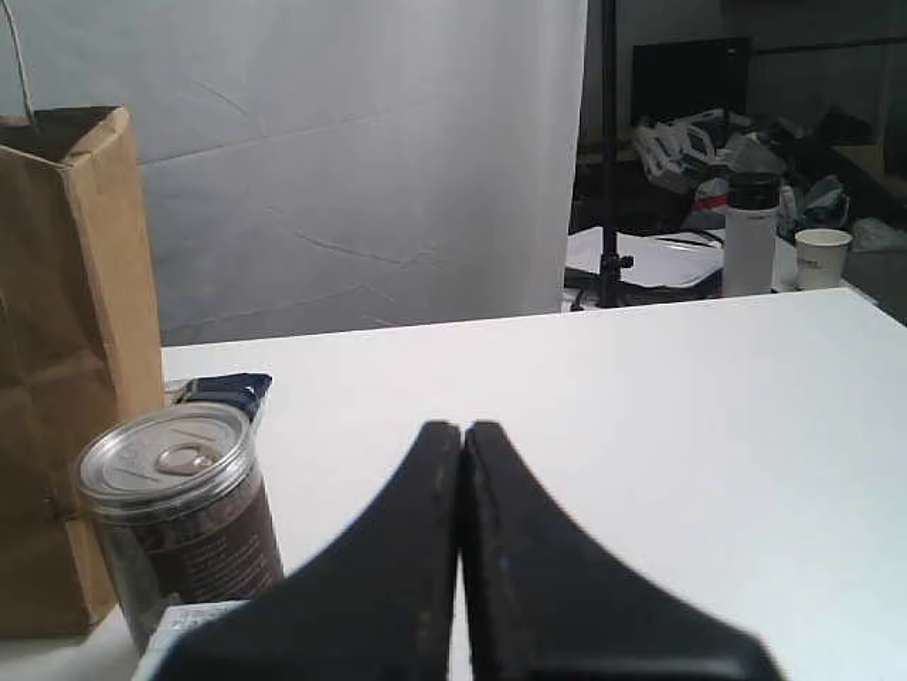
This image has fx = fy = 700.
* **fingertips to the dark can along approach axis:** 12.9 cm.
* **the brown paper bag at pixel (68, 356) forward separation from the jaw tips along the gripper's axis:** 23.0 cm.
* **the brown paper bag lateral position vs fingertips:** 19.4 cm left.
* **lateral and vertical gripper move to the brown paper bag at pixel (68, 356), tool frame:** 19.4 cm left, then 7.2 cm down.
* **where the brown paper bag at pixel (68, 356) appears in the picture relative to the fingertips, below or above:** Above.
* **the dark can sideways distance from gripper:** 10.7 cm left.
